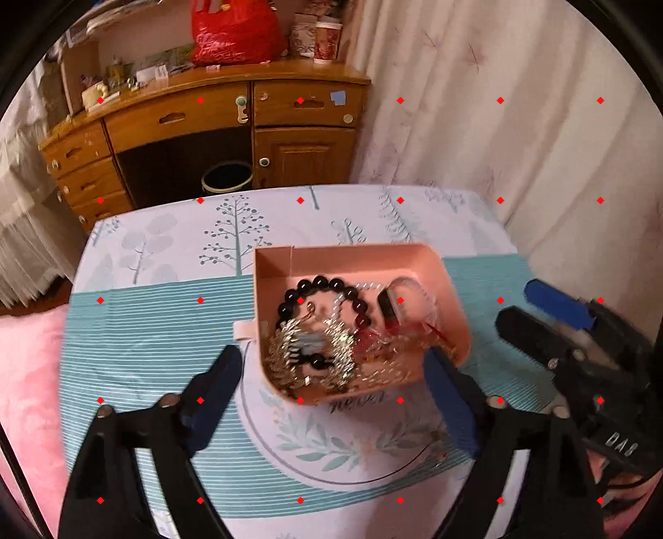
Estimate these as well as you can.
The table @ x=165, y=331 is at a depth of 8 inches.
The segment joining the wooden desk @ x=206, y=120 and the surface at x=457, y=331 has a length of 31 inches.
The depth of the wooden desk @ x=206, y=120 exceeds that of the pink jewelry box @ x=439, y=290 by 13 inches.
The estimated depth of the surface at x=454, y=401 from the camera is 3 inches.
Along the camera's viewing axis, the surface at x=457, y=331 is 8 inches out.
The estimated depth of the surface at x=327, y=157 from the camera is 32 inches.
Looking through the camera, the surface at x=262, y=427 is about 7 inches away.
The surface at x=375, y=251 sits 9 inches from the camera.
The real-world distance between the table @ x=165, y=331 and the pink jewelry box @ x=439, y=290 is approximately 11 inches.
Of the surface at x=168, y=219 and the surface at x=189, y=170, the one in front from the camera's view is the surface at x=168, y=219.
